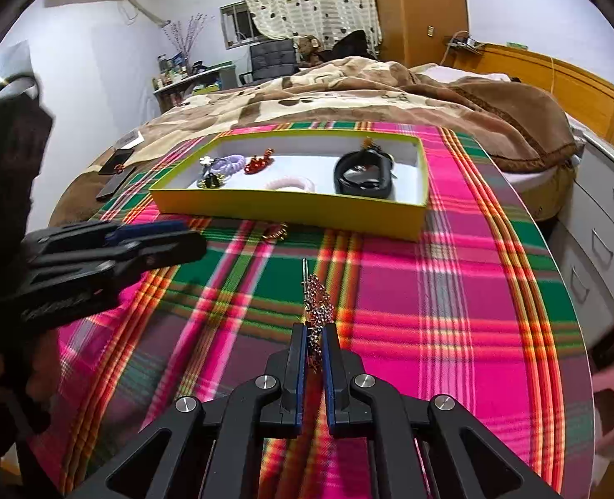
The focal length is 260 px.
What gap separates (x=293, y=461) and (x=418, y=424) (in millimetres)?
69

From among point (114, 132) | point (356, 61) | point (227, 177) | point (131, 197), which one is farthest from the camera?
point (114, 132)

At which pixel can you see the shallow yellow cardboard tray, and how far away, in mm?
(288, 214), 207 mm

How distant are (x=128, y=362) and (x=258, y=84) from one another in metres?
2.303

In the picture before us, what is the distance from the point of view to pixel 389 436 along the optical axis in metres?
0.050

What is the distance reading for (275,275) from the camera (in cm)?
17.6

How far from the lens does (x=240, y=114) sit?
0.776m

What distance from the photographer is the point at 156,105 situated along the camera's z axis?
1.906 metres

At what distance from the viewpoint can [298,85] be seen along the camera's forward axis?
1.090 metres

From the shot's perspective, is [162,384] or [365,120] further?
[365,120]

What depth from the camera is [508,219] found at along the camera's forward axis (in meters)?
0.188

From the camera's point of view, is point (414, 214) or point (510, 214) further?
point (510, 214)

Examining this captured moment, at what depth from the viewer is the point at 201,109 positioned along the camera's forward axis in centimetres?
95.3

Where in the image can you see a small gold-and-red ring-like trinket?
(277, 232)

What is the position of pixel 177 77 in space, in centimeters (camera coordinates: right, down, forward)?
(-127.6, -173.1, 188.5)

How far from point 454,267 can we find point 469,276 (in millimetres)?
13

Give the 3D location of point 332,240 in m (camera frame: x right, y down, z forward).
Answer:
(0.019, -0.007, 0.194)

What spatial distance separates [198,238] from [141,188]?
0.979 feet

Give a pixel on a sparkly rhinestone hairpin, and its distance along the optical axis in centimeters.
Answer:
[318, 304], 13.9 centimeters

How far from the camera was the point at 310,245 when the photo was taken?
193 millimetres
